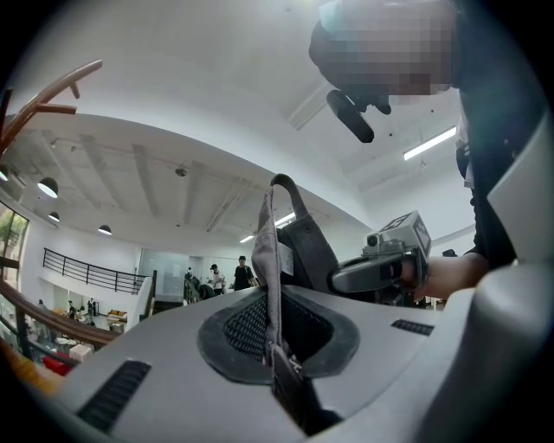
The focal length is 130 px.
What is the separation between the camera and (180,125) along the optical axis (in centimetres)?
79.3

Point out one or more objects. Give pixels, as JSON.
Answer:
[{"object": "fabric", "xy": [274, 260]}]

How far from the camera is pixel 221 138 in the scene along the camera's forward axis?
36.83 inches

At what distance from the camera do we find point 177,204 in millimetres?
3619

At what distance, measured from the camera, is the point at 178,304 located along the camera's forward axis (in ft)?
14.921
